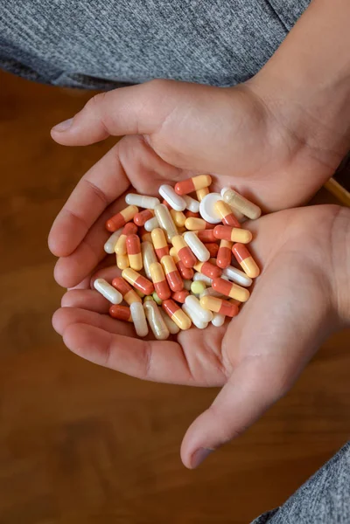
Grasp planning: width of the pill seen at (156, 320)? 0.007 meters.
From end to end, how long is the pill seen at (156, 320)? 0.021 meters.
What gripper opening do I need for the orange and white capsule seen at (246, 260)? 0.007 meters.
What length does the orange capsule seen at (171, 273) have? 0.019 meters.
